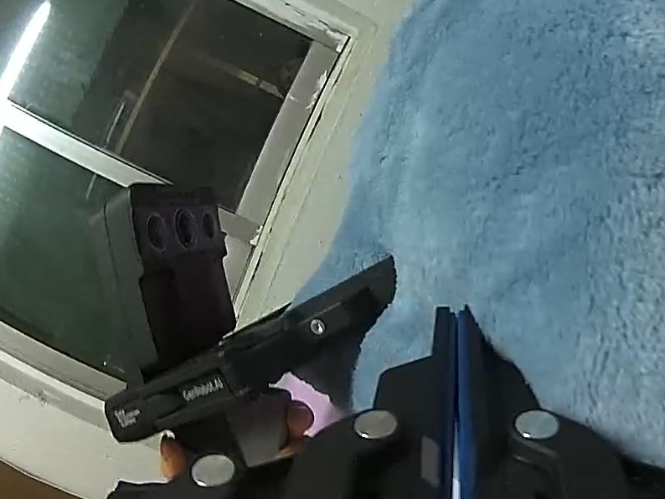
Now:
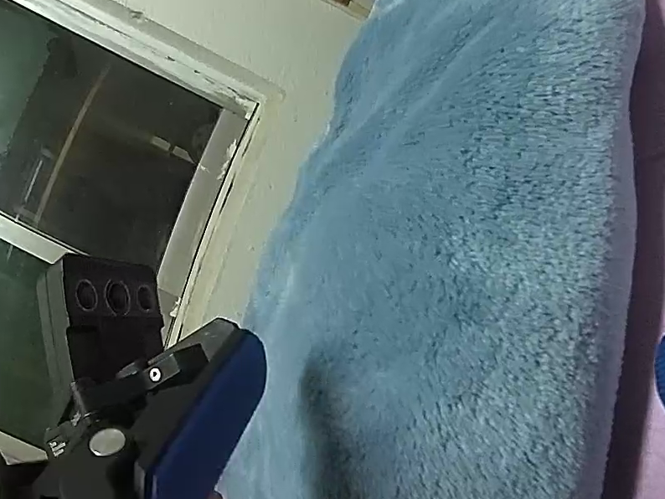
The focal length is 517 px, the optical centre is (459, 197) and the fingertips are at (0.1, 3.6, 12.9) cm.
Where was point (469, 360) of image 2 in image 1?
out of view
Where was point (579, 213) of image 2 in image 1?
out of view
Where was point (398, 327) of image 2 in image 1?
[576, 113]
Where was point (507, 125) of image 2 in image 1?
out of view
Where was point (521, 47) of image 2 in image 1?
out of view
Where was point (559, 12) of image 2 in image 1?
out of view
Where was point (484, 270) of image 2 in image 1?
[664, 44]
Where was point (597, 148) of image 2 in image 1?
out of view
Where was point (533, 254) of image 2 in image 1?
out of view
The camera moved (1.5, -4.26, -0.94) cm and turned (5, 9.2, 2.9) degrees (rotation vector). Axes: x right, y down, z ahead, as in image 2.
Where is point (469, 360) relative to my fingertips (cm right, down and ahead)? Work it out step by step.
In image 1: out of view, so can't triangulate
Depth by eye ≈ 11.0 cm
Right of the camera = (x − centre x) × depth / focal length = (469 − 459) × 11.0 / 517 = 0.2 cm
Down from the camera = (y − centre y) × depth / focal length = (360 − 197) × 11.0 / 517 = 3.5 cm
From the fingertips = (right, down, depth) − fingertips = (0.2, 3.5, 11.0) − (0.1, 3.6, 12.9) = (0.1, -0.1, -1.9) cm
Between the fingers? yes
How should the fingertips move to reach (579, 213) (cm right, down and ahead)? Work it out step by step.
In image 1: out of view, so can't triangulate
Depth by eye ≈ 11.9 cm
Right of the camera = (x − centre x) × depth / focal length = (579 − 459) × 11.9 / 517 = 2.8 cm
Down from the camera = (y − centre y) × depth / focal length = (213 − 197) × 11.9 / 517 = 0.4 cm
From the fingertips = (right, down, depth) − fingertips = (2.8, 0.4, 11.9) − (0.1, 3.6, 12.9) = (2.7, -3.2, -1.0) cm
Between the fingers? no
